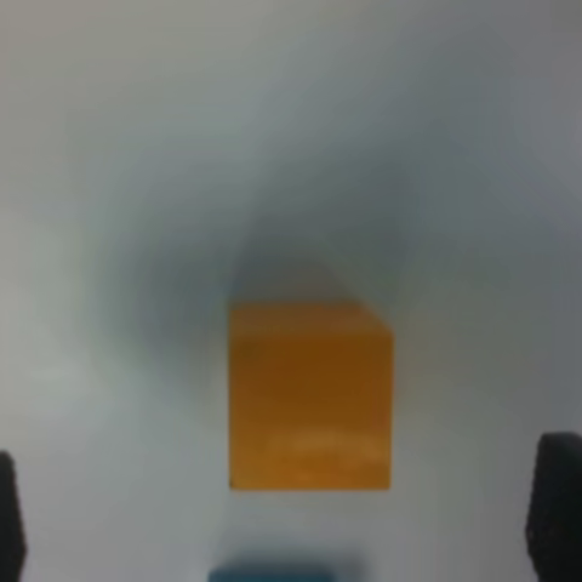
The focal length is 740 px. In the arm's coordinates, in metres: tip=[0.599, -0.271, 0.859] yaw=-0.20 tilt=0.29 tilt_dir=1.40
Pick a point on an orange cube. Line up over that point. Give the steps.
Orange cube: at (311, 395)
Where the gripper would land: (247, 386)
Offset right in the image ≈ 0.016 m
Offset up in the image ≈ -0.002 m
Image right, in the arm's axes = (cos(yaw), sin(yaw)) = (cos(-0.20), sin(-0.20)) = (0.980, -0.199)
Image up, in the arm's axes = (-sin(yaw), cos(yaw)) = (0.199, 0.980)
Move = offset right · image right + offset up · image up = 0.016 · (0.980, -0.199) + (-0.002) · (0.199, 0.980) = (0.015, -0.005) m
New position = tip + move = (0.599, -0.271) + (0.015, -0.005) = (0.614, -0.276) m
Distance to move = √(0.015² + (-0.005)²) = 0.016 m
Lined up already (within 0.02 m)? 0.016 < 0.02, so yes
